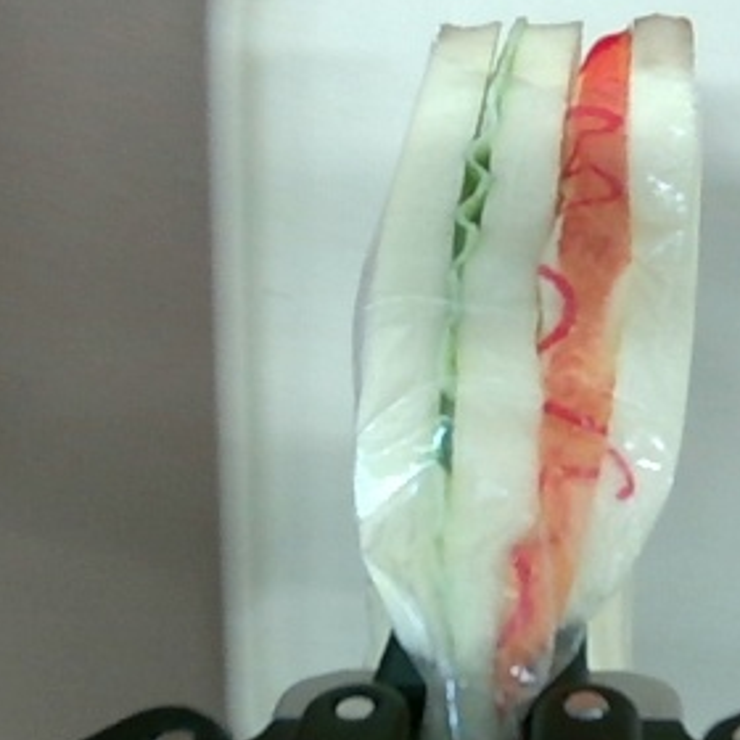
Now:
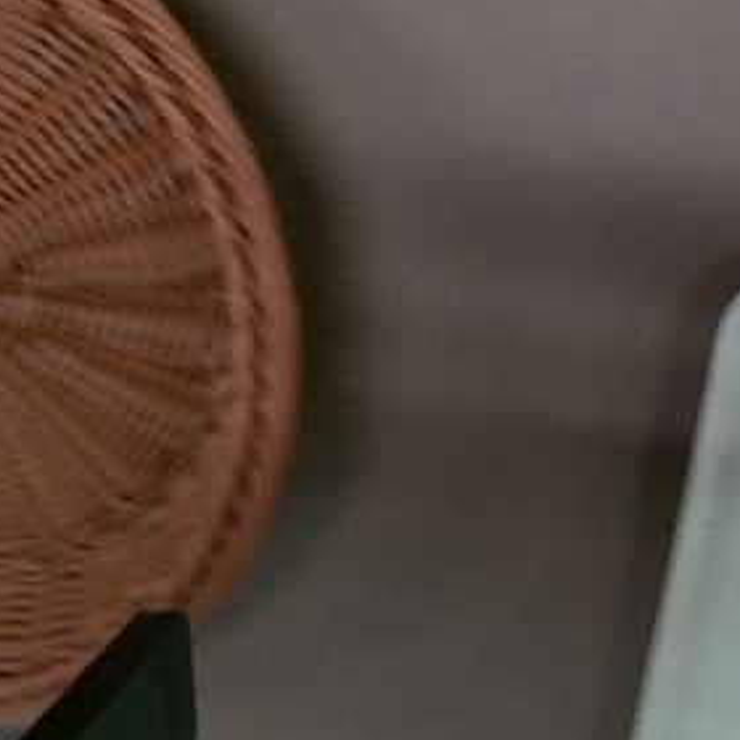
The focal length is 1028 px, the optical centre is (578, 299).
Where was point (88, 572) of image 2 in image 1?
out of view
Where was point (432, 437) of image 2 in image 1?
out of view
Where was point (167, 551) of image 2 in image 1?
out of view
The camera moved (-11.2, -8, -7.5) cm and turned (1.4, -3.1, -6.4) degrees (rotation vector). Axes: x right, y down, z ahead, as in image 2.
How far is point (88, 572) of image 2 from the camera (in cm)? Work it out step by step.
Same point in image 1: out of view, so can't triangulate
Depth ≈ 36.7 cm
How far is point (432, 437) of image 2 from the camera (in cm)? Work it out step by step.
Same point in image 1: out of view, so can't triangulate
Depth ≈ 36.1 cm
